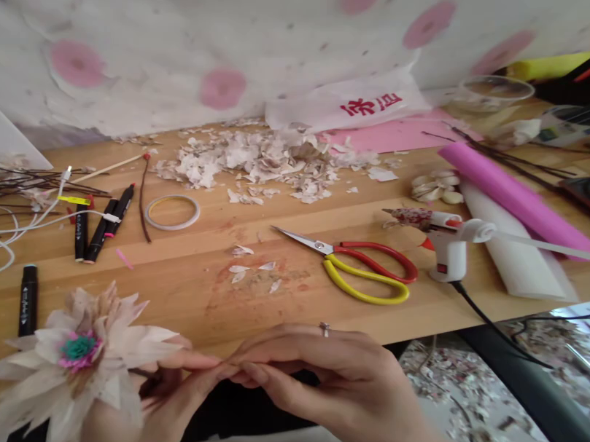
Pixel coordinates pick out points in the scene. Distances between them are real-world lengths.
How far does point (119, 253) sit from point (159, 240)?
6.5 centimetres

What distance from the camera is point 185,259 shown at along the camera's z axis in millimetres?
296

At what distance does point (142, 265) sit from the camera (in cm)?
27.1

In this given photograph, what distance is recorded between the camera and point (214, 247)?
1.050 feet

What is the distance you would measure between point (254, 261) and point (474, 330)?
0.30 meters

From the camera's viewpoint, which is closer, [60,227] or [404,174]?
[60,227]

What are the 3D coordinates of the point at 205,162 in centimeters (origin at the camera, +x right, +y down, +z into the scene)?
(-16.0, -14.7, 41.2)

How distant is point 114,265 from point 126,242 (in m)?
0.05

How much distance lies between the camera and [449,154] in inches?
18.41

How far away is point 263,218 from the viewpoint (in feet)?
1.24

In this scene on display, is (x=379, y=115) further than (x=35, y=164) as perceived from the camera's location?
Yes

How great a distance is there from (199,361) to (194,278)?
178 mm

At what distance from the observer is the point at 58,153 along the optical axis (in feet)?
1.22

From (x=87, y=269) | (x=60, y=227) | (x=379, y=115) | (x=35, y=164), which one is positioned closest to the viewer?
(x=87, y=269)

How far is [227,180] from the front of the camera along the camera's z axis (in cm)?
40.8

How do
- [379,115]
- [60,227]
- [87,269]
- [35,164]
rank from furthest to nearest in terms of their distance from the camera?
[379,115]
[35,164]
[60,227]
[87,269]

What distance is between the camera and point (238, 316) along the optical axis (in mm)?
268

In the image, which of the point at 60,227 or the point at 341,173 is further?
the point at 341,173

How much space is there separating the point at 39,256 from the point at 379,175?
23.14 inches

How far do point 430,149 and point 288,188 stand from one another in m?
0.30

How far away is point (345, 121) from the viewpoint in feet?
1.68

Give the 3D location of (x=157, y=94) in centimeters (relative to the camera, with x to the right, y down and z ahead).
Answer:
(-25.1, -32.0, 40.1)

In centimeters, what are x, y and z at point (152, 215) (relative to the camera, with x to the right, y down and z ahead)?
(-22.1, -1.6, 32.4)
